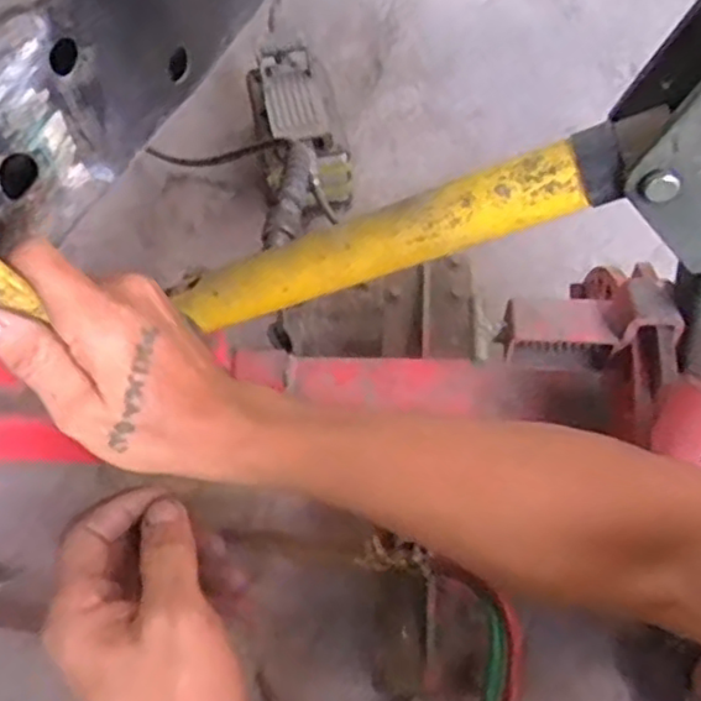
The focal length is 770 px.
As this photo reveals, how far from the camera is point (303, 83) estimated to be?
1206mm

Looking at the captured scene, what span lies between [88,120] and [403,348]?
589 mm

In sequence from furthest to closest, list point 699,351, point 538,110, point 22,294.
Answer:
point 538,110, point 699,351, point 22,294

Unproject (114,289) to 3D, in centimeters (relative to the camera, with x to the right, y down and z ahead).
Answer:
(-10.2, -2.6, 33.5)

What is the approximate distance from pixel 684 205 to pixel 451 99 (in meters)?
0.895

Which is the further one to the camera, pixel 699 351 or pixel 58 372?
pixel 699 351

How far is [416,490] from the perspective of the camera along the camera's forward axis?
375 mm

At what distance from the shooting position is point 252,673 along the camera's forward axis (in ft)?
2.817

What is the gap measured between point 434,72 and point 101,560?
1280mm

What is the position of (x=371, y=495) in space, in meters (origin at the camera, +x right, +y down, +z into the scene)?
(0.010, 0.070, 0.374)

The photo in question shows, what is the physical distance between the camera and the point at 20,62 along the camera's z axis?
355 mm

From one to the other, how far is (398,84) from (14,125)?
1134 mm

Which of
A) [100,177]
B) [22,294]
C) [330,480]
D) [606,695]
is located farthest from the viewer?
[606,695]

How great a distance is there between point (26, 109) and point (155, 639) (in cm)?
24.7

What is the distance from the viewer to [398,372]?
833mm

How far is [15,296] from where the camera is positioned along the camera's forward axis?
0.312 meters

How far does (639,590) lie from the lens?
1.185 ft

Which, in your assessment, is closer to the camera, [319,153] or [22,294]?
[22,294]

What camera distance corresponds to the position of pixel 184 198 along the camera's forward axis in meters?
1.243

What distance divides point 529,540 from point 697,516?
0.250 ft

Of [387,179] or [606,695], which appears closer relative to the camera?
[606,695]

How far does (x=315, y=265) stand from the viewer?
66.3 centimetres

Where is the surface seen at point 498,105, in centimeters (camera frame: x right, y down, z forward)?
(26.7, -44.1, 139.0)
